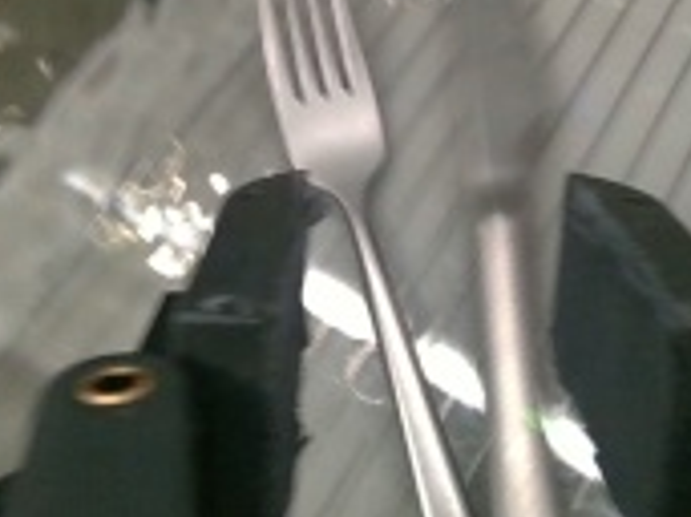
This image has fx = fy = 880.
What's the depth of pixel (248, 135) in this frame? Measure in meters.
roughly 0.215 m
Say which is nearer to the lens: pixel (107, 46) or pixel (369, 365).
pixel (369, 365)
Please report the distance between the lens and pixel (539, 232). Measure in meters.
roughly 0.201 m
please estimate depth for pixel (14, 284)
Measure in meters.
roughly 0.202 m
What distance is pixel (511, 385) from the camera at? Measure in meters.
roughly 0.184 m
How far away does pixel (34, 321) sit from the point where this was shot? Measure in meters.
roughly 0.198 m
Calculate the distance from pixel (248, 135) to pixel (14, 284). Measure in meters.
roughly 0.065 m
